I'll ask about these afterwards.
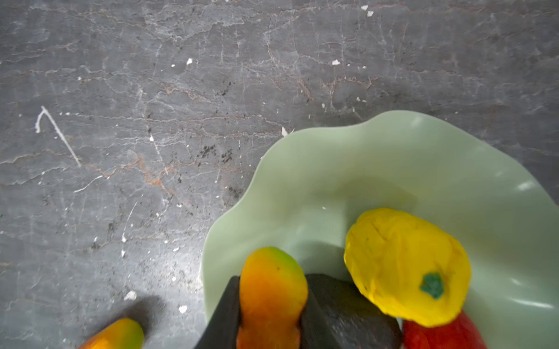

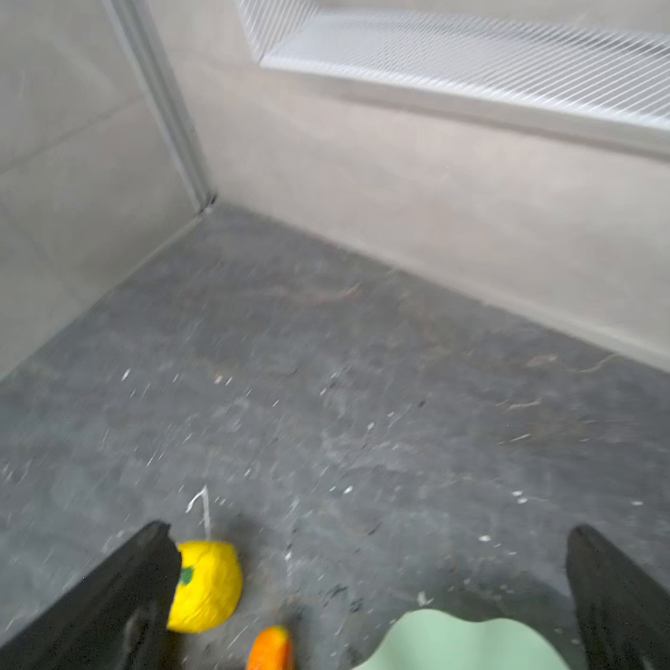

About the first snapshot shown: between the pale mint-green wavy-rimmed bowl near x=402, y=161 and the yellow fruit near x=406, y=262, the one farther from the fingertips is the pale mint-green wavy-rimmed bowl.
